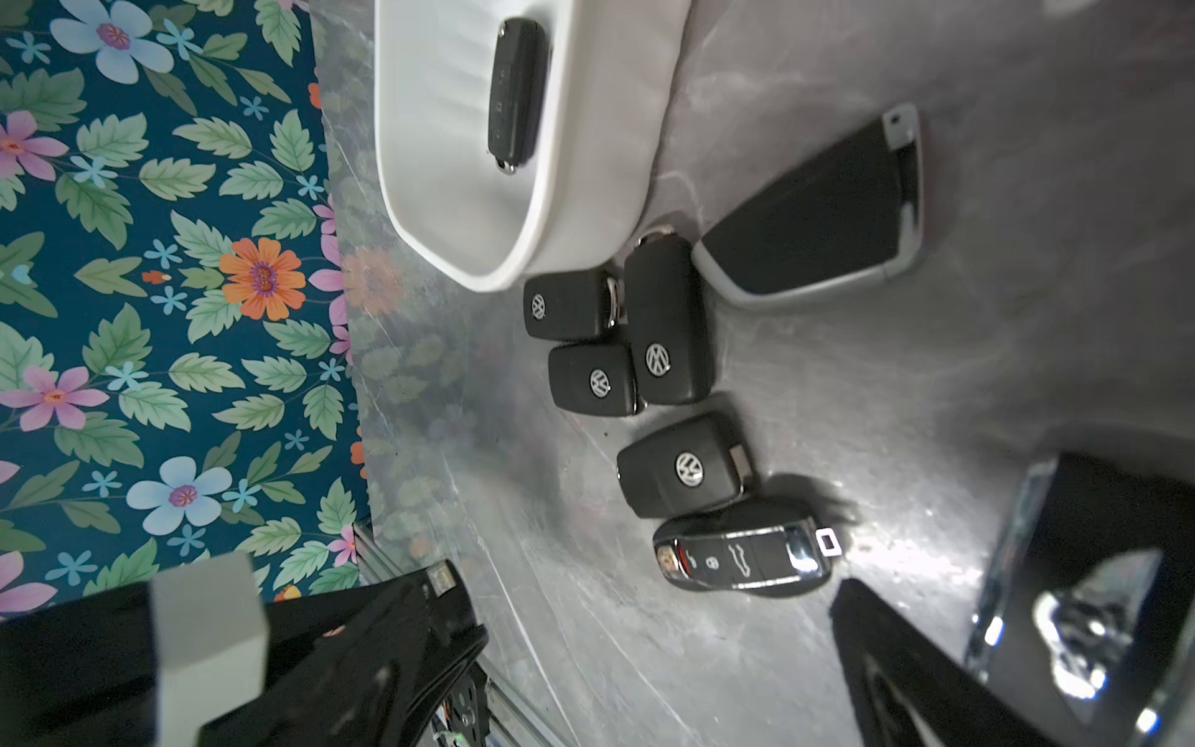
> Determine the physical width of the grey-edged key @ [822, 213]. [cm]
3.9 centimetres.
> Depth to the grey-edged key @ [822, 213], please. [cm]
12.3 centimetres.
